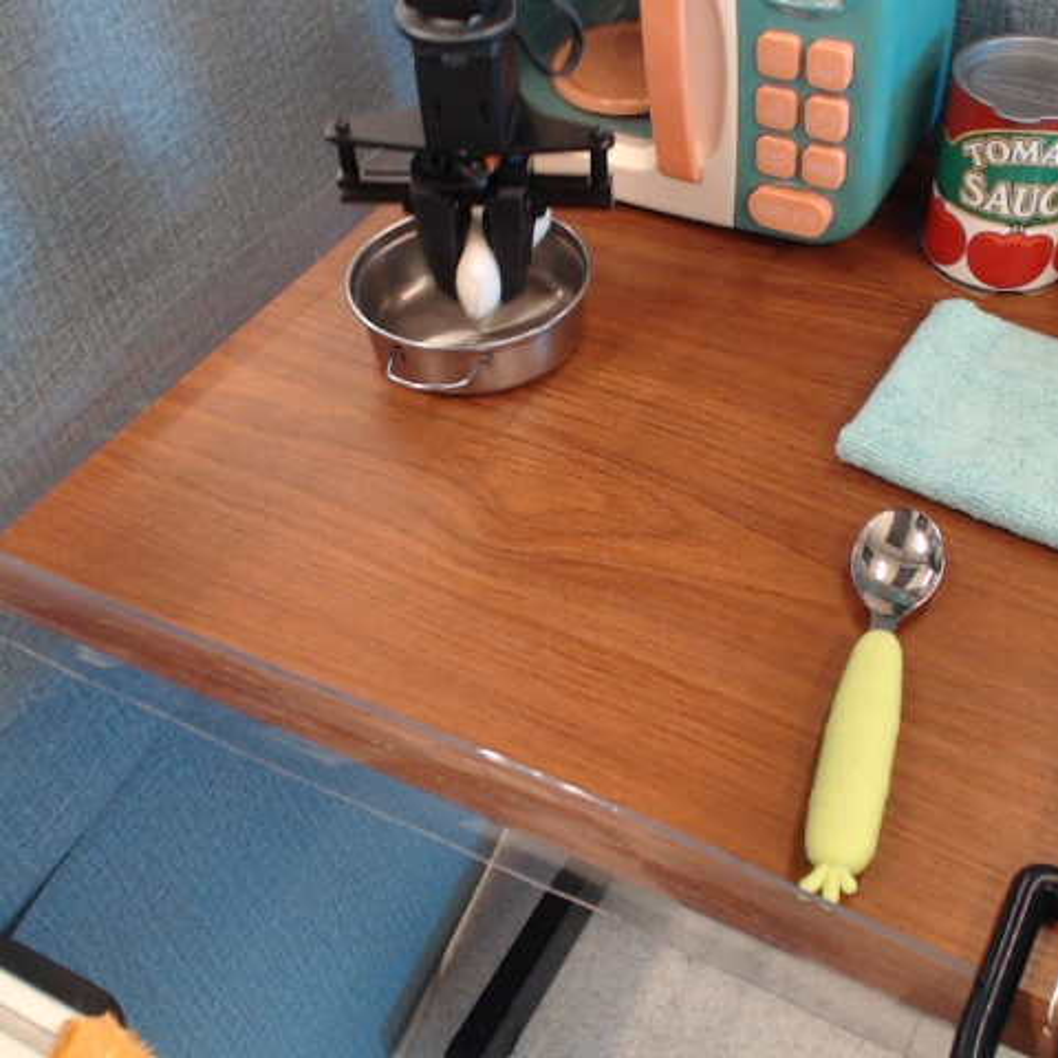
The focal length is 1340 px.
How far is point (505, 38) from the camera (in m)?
0.444
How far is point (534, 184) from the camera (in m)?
0.490
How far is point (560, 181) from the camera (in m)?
0.494
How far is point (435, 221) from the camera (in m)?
0.491
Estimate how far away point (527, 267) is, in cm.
50.9
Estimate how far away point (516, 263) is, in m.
0.505
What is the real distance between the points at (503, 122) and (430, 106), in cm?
2.5
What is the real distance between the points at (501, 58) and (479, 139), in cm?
3.0
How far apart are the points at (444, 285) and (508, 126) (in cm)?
6.9
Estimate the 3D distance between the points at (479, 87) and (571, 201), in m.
0.057
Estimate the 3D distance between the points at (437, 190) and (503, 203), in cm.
2.5
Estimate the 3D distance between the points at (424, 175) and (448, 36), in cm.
6.2
